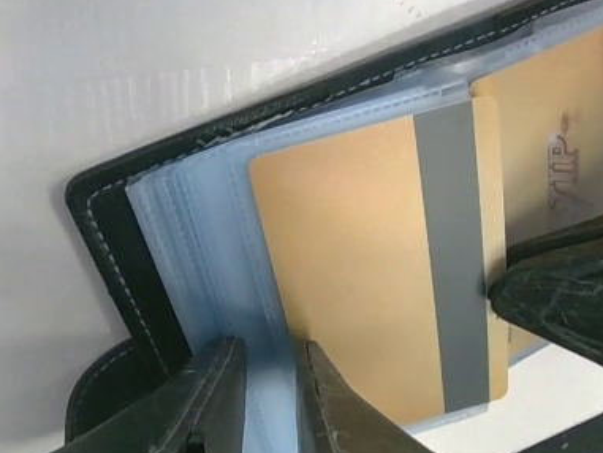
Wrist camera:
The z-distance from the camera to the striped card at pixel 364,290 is 149 millimetres.
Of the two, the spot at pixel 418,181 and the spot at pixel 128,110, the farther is the spot at pixel 418,181.
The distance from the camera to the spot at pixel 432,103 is 135 millimetres.
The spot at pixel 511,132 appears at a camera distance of 154 millimetres.
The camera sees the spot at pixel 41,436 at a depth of 138 millimetres.
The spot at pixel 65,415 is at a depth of 139 millimetres.
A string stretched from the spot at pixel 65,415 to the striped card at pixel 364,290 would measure 76 millimetres.
